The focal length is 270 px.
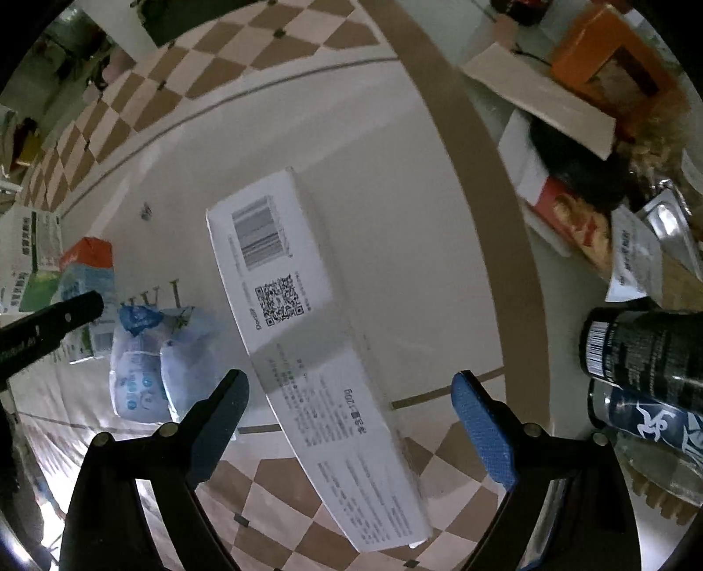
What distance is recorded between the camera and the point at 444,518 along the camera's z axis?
0.14 metres

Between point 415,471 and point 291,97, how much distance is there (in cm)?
25.6

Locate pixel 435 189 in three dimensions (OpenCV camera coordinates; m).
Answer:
(0.048, -0.061, 0.139)

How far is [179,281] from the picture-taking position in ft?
0.48

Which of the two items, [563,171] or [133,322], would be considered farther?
[133,322]

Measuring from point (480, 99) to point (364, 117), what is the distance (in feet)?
0.29

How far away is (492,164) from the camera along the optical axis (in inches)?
5.40

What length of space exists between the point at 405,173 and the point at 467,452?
0.17 meters

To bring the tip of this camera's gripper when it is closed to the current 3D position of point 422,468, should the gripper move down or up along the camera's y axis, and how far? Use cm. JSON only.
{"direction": "down", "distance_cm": 7.0}

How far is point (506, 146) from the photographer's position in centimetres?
13.6

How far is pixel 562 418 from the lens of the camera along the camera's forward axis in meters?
0.14

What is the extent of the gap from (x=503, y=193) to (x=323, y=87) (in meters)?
0.14

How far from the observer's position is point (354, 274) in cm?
14.1

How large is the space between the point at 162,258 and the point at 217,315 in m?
0.06

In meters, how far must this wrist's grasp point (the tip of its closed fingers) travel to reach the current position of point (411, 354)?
0.03

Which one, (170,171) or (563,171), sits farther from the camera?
(170,171)

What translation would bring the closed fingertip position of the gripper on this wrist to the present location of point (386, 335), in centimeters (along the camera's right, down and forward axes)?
(1.8, -1.6, 1.2)

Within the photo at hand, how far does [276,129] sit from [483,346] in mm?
182

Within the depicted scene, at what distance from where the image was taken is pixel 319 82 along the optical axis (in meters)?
0.14

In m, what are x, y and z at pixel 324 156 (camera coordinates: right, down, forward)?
(-0.015, -0.082, 0.141)

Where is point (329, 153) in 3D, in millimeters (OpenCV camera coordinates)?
(-12, -84, 141)

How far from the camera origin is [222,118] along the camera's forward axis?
14.4 centimetres

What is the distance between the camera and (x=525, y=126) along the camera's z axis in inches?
5.23

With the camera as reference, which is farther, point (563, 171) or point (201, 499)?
point (201, 499)

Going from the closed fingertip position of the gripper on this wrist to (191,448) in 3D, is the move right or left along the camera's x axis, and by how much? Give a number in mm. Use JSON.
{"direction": "left", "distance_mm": 46}
